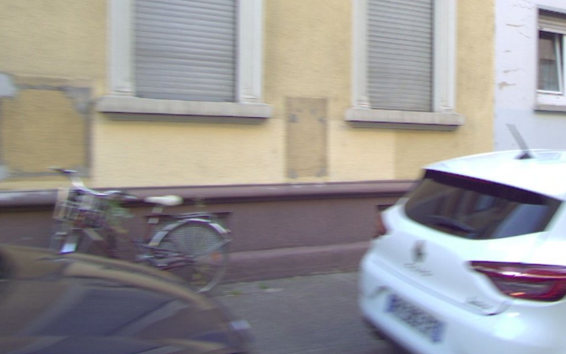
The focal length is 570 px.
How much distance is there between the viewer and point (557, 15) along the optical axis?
24.9ft

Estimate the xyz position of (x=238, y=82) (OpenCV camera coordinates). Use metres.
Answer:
(-0.43, -0.92, 5.85)

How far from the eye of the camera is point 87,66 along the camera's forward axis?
5.33m

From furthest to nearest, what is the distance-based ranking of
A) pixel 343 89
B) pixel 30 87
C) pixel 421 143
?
pixel 421 143, pixel 343 89, pixel 30 87

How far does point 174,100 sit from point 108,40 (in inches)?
29.5

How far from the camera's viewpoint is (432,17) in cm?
685

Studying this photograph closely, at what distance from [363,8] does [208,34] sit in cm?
183

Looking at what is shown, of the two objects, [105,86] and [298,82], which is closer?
[105,86]

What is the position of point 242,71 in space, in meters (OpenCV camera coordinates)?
(-0.40, -1.03, 5.84)

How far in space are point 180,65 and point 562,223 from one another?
13.5ft

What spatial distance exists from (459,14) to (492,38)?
1.96ft

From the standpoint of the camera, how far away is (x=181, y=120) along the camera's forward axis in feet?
18.5

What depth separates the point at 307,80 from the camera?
239 inches

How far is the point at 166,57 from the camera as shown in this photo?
5.72 metres

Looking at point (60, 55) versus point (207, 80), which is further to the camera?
point (207, 80)

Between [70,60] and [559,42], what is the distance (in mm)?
6355

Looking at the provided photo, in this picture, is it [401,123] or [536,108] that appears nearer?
[401,123]

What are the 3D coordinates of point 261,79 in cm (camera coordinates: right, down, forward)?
(-21, -96, 590)

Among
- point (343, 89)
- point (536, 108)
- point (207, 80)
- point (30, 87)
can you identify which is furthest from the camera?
point (536, 108)

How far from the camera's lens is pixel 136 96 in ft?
17.7

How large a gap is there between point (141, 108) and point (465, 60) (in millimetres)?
3924

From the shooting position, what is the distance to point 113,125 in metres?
5.44

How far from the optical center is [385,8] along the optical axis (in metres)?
6.64
